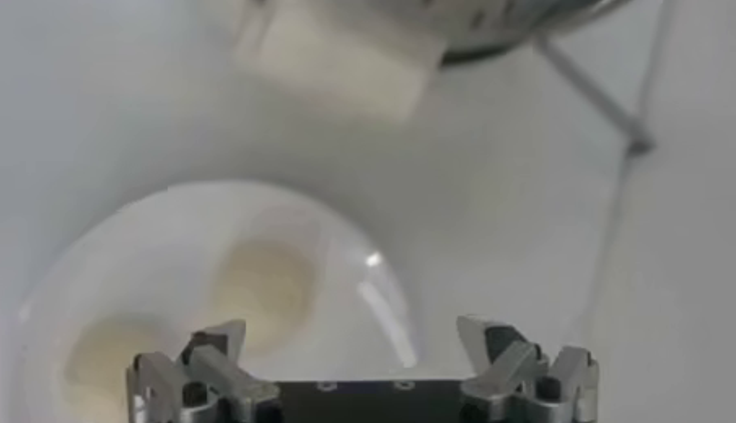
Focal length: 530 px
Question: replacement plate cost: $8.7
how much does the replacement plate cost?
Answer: the replacement plate costs $8.7.

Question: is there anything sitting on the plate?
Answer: yes, there are a couple of pale yellowish things on it.

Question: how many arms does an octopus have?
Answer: eight arms

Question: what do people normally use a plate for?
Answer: a plate is normally used for serving or holding food.

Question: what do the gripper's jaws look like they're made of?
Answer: they look like they're made of metal.

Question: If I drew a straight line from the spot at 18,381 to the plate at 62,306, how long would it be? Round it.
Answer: About 0.06 m.

